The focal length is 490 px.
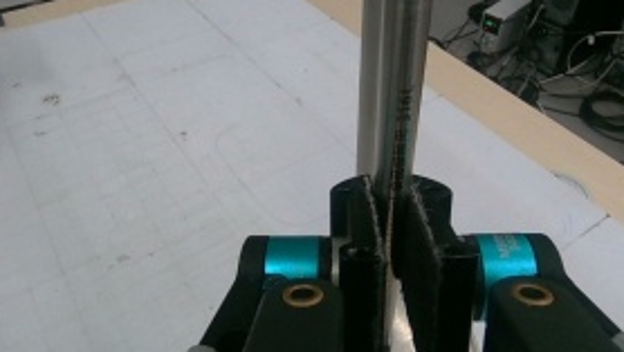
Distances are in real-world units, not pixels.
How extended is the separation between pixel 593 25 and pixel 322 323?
1.887 metres

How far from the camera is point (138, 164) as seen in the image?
0.443 meters

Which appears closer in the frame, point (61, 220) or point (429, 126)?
point (61, 220)

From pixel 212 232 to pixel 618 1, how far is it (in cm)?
176.7

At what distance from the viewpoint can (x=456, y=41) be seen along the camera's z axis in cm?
188.4

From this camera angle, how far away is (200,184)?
42.3 centimetres

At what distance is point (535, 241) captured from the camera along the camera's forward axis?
0.272 feet

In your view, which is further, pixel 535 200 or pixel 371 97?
pixel 535 200

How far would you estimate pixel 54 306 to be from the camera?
34.1cm

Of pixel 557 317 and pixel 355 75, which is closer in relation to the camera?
pixel 557 317

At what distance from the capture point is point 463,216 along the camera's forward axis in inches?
15.24

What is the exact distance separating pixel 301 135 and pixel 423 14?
38.0cm

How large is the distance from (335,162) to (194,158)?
0.127m

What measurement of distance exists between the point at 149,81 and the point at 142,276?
0.845 feet

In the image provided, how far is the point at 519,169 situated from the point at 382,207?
362 millimetres

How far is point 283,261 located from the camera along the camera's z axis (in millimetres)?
85

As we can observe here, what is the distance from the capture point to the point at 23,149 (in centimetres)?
46.4

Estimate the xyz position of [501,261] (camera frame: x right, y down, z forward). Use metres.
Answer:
(0.032, 0.014, 0.079)

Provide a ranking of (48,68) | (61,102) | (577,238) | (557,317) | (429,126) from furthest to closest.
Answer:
(48,68) → (61,102) → (429,126) → (577,238) → (557,317)

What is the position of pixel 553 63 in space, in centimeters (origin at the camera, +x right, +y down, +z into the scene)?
(83.2, -38.6, 165.3)

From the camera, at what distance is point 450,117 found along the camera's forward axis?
18.91 inches

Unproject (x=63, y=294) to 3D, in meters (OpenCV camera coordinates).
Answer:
(-0.174, 0.084, 0.348)

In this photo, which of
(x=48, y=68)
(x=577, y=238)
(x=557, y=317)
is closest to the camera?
(x=557, y=317)
